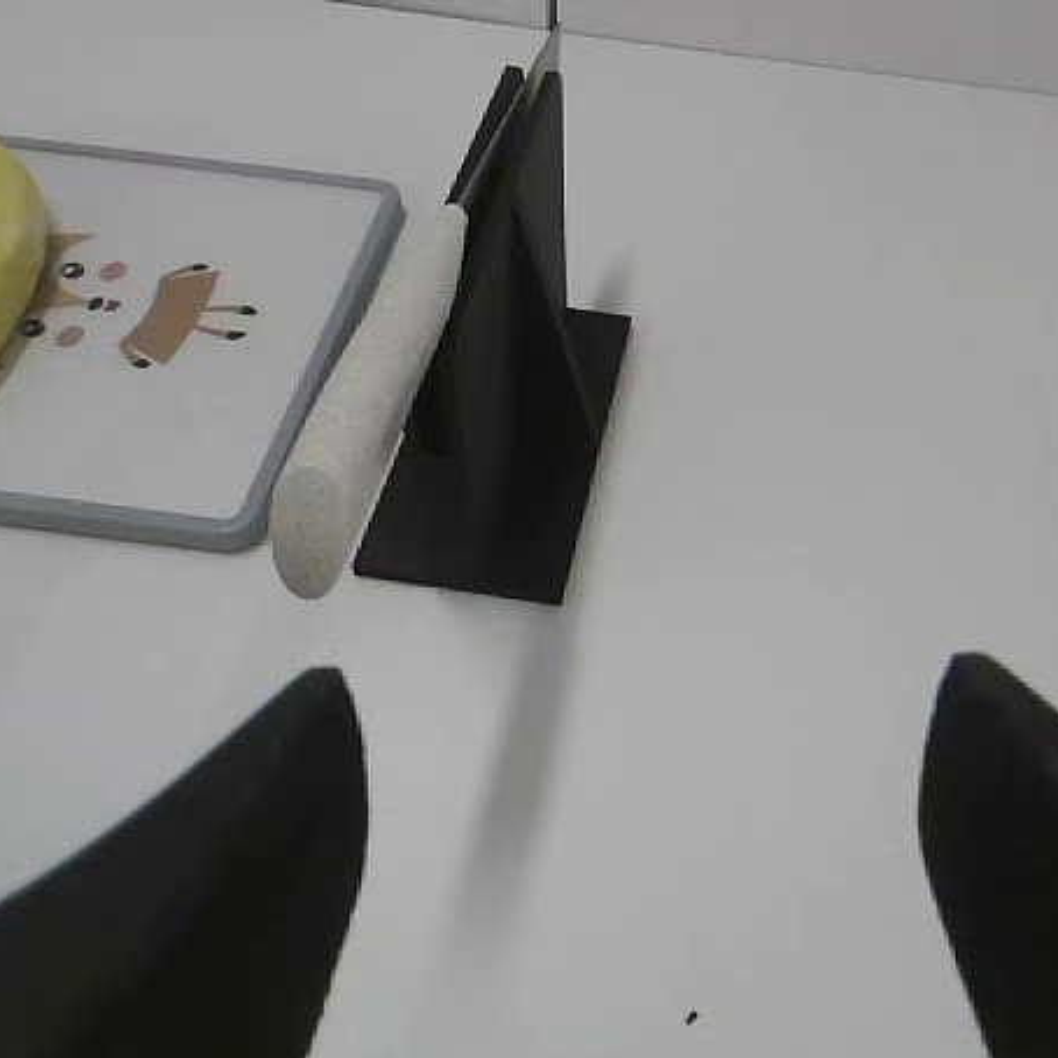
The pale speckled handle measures 2 cm across.
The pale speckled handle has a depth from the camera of 26 cm.
